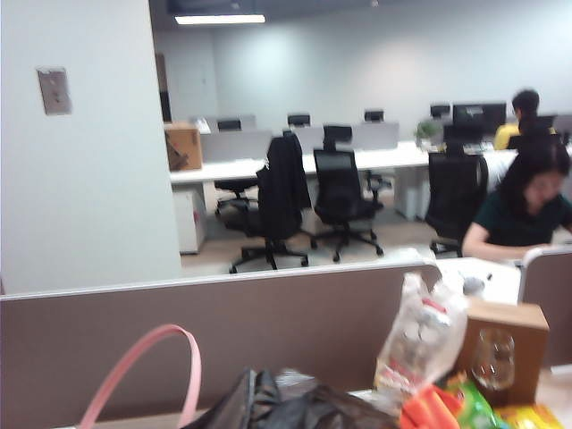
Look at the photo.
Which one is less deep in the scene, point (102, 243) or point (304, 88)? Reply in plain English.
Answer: Point (102, 243), I think.
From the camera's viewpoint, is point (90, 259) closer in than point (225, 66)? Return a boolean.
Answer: True
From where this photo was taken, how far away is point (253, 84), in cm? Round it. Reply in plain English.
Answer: Somewhere near 576cm.
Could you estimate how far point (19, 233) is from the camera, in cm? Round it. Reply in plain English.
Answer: About 191cm.
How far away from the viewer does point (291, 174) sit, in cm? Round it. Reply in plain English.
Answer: Approximately 313cm.
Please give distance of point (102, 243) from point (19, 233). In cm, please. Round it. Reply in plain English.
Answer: Approximately 40cm.
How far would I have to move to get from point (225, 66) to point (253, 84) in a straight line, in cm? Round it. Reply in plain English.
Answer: About 48cm apart.
